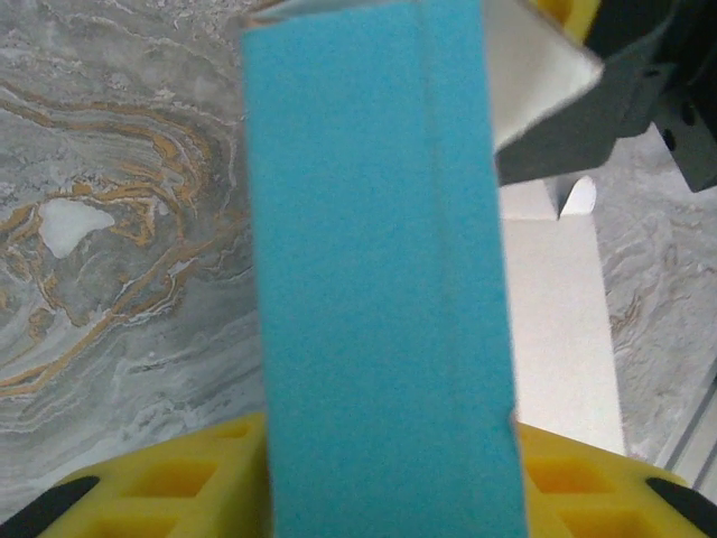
1. Is it the case that pixel 666,237 is closer to the camera than pixel 19,85? Reply YES or NO.
NO
2. Q: distance between pixel 232,46 and pixel 551,295 (inches)? Just the number.
8
3. So how far away from us is pixel 364,364 in this picture (inches)? Just the number.
2
4. depth check: pixel 557,444 beyond pixel 232,46? Reply YES or NO.
NO
